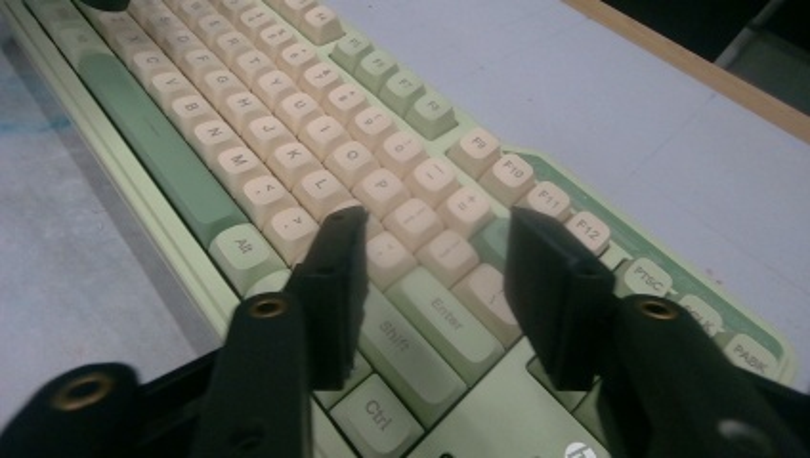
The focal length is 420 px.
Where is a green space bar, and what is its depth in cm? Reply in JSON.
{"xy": [203, 205], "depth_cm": 14.9}
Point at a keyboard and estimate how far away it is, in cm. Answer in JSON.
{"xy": [256, 123], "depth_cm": 17.4}
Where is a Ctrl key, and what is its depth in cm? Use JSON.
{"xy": [375, 420], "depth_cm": 11.5}
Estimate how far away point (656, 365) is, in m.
0.058
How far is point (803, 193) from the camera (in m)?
0.261
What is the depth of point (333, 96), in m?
0.187
